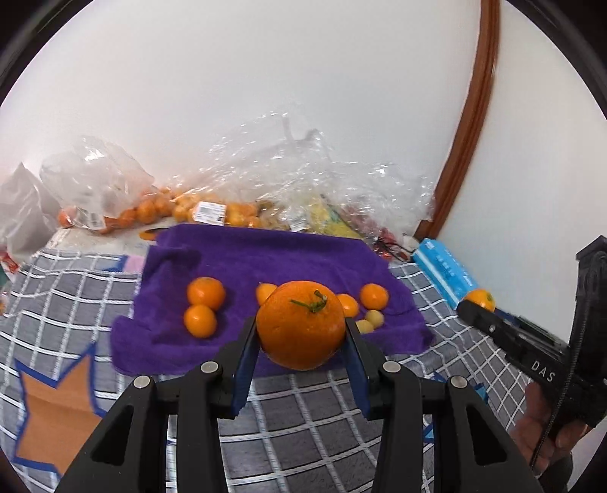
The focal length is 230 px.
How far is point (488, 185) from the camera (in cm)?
48.3
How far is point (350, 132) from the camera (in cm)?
45.7
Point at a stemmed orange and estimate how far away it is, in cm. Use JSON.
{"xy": [301, 325], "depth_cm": 9.4}
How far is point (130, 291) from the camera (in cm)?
22.7
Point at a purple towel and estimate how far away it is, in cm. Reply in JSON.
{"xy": [273, 261], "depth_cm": 35.4}
